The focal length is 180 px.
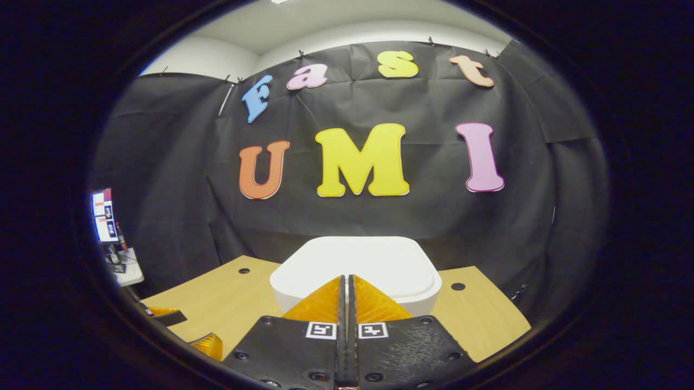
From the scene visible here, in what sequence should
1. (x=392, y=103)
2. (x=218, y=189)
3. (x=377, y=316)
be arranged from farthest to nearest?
(x=218, y=189) → (x=392, y=103) → (x=377, y=316)

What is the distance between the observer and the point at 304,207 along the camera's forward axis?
70.3 centimetres

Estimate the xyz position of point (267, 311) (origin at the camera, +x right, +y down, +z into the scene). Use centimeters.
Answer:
(-25.1, 38.2, 37.8)

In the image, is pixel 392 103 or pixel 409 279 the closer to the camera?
pixel 409 279

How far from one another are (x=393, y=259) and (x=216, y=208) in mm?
1068

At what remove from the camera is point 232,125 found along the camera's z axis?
78.5 centimetres

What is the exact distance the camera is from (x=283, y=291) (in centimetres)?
15.1

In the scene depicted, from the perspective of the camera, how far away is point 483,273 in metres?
0.526

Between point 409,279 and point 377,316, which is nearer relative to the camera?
point 377,316

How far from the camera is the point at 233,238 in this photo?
0.821 meters

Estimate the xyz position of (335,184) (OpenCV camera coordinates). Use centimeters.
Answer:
(-5.7, -7.2, 67.2)

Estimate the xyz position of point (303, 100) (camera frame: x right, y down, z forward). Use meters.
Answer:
(-0.226, -0.551, 0.684)

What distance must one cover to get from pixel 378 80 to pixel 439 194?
617 millimetres

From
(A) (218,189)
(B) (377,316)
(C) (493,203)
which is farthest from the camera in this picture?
(A) (218,189)

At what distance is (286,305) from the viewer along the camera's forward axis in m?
0.148

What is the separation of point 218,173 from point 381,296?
1105mm

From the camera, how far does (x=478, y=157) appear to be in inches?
19.01

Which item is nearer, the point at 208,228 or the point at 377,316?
the point at 377,316

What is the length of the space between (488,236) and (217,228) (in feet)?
4.657

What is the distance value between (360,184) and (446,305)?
575 mm

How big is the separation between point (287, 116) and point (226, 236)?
0.853m

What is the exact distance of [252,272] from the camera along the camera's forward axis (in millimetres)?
619

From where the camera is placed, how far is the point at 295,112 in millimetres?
696
